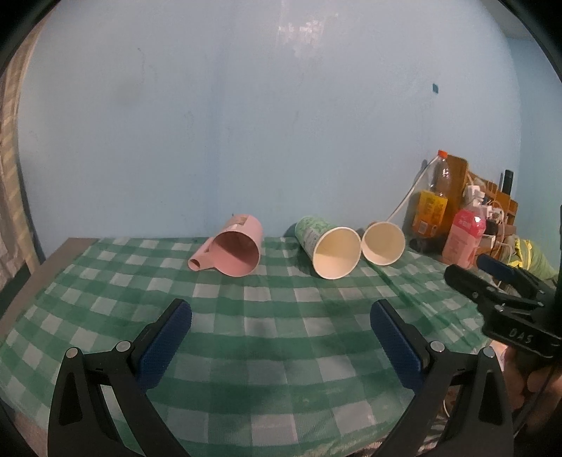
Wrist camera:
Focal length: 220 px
| more distant: the spot at pixel 393,225 or the spot at pixel 275,283 | The spot at pixel 393,225 |
| point-to-point distance the spot at pixel 153,352–the spot at pixel 201,237 | 0.37 meters |
| the spot at pixel 201,237 depth value | 0.41 meters |
| Euclidean distance the spot at pixel 191,253 to the spot at pixel 329,225 | 0.24 meters |
| estimated 3D distance, the spot at pixel 275,283 to the spot at pixel 347,92 | 0.41 meters |
